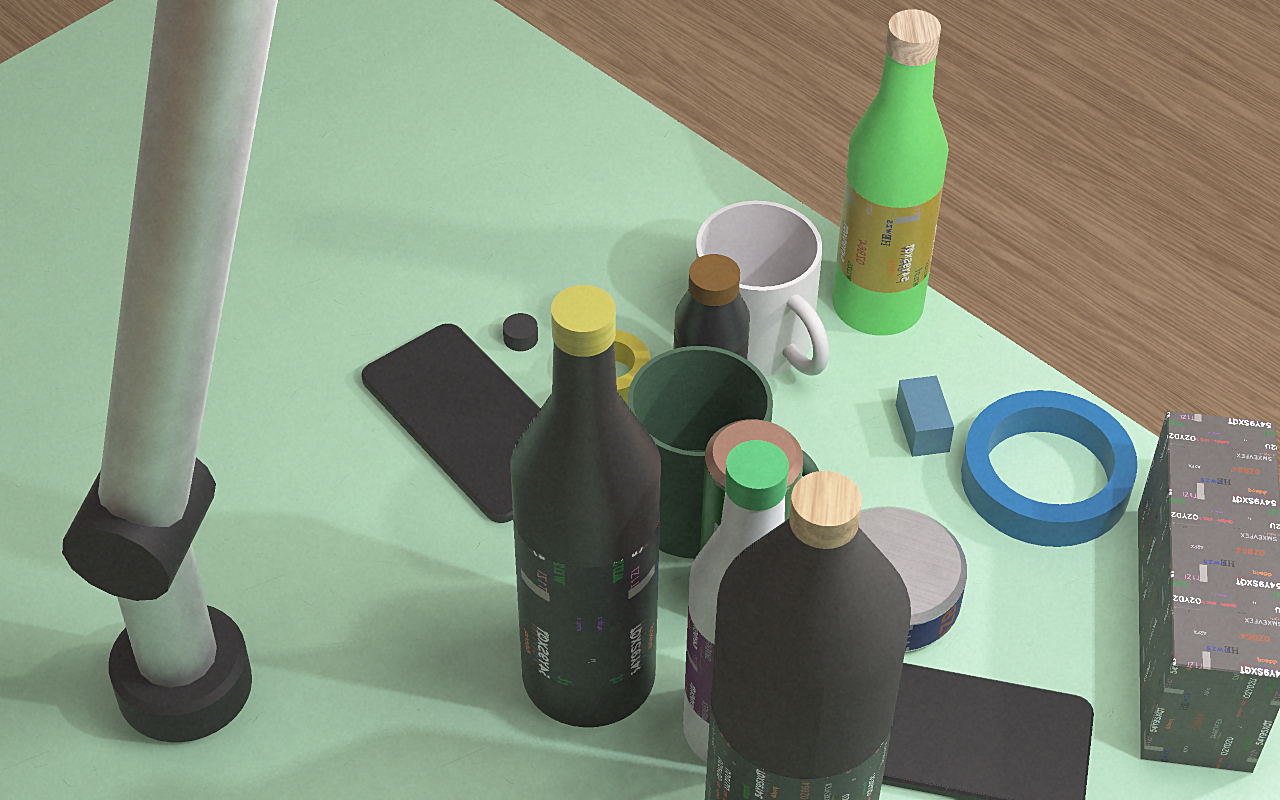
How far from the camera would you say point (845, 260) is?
1.39 m

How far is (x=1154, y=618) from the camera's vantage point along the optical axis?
1.22 metres

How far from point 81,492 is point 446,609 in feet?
0.79

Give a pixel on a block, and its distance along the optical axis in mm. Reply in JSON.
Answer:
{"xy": [924, 416], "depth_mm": 1345}

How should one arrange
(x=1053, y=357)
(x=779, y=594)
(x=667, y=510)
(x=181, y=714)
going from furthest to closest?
(x=1053, y=357)
(x=667, y=510)
(x=181, y=714)
(x=779, y=594)

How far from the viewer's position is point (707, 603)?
1108 mm

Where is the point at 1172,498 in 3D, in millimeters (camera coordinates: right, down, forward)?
(294, 54, 1216)

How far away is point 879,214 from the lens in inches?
52.81

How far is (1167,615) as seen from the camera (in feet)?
3.87

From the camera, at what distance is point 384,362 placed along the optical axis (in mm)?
1391

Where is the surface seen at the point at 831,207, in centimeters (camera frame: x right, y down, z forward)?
(21.4, -21.5, 246.3)

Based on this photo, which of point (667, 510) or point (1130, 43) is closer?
point (667, 510)

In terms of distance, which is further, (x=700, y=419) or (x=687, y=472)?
(x=700, y=419)

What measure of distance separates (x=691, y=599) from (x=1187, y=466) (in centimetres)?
30.6

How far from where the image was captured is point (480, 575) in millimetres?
1294

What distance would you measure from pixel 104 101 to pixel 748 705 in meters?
0.79

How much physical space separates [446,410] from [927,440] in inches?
11.70

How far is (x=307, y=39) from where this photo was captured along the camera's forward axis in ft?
5.27
